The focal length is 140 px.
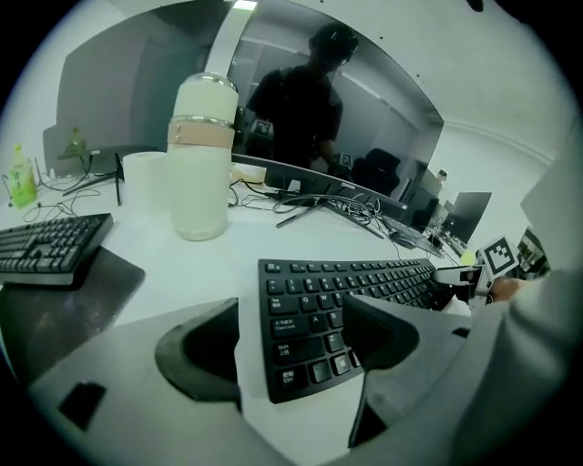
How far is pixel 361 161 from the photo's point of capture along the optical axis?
0.30m

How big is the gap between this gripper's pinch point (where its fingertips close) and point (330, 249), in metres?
0.16

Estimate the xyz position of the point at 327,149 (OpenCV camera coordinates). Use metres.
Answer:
(0.075, -0.179, 0.269)

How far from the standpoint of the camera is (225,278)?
0.14 m

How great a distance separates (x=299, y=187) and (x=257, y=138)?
243mm

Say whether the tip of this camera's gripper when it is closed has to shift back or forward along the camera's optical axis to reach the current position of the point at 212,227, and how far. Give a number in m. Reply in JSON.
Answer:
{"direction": "forward", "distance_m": 0.072}

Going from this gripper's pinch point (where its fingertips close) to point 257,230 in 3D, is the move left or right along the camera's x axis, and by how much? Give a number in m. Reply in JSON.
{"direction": "left", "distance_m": 0.072}

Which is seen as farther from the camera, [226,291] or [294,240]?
[294,240]

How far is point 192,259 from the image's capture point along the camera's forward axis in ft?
0.49

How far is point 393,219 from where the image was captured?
1.988 feet

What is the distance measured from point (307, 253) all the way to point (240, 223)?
0.13 metres

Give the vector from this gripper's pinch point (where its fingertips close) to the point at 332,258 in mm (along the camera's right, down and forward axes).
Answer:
(61, -7, 126)

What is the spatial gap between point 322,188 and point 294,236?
0.27 m

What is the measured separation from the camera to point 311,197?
0.40 meters

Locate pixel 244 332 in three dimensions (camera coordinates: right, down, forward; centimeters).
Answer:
(-4.4, 9.1, 10.3)

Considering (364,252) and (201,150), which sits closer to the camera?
(201,150)

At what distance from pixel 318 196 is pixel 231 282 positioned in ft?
1.11

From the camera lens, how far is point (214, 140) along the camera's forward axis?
125 mm

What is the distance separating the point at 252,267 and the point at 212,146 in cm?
15.3

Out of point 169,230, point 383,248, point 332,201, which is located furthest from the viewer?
point 332,201

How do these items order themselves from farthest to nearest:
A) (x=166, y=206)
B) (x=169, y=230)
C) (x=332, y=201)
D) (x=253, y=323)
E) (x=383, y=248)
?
(x=332, y=201) > (x=383, y=248) > (x=166, y=206) > (x=169, y=230) > (x=253, y=323)

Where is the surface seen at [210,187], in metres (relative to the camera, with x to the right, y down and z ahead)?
(-0.102, -0.055, 0.152)

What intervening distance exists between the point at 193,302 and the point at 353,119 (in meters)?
0.42

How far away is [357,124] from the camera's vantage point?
25.1 cm

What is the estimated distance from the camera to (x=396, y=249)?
34.5 centimetres

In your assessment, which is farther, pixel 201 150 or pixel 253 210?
pixel 253 210

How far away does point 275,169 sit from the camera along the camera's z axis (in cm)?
26.2
